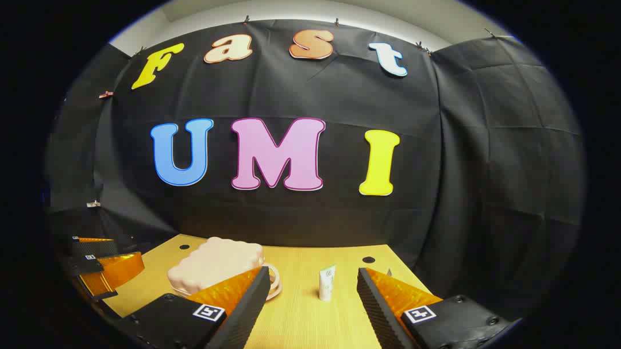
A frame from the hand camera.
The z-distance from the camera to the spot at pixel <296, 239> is 77.4 centimetres.
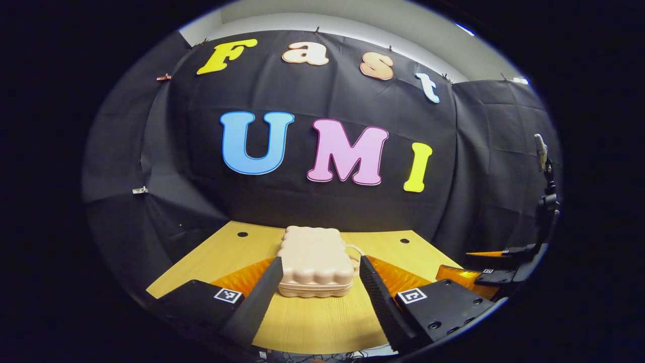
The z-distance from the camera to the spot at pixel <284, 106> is 61.3 centimetres.
